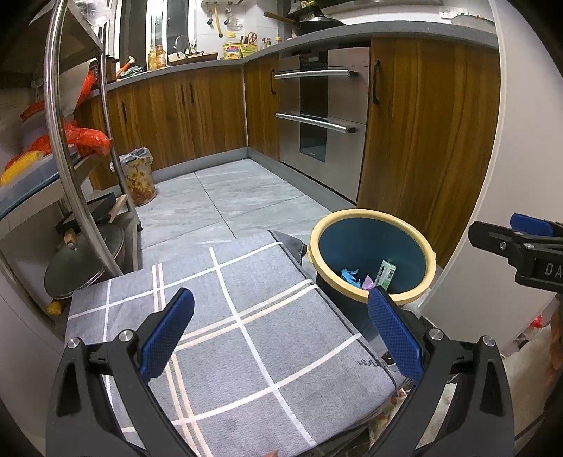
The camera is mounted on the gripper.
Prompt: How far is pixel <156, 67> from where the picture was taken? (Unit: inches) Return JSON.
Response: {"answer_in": 49.5}

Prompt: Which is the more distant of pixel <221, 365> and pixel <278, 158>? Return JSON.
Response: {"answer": "pixel <278, 158>"}

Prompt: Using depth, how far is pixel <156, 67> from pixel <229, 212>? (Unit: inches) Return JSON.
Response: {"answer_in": 62.9}

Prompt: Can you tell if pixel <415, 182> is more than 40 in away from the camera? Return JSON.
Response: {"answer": false}

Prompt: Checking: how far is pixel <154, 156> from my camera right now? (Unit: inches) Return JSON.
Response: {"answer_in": 49.0}

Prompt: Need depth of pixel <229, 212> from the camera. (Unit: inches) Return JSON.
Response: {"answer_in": 39.7}

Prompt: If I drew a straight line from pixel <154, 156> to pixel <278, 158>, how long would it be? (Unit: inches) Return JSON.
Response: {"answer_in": 33.6}

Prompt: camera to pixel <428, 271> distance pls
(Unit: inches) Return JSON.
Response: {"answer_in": 12.8}

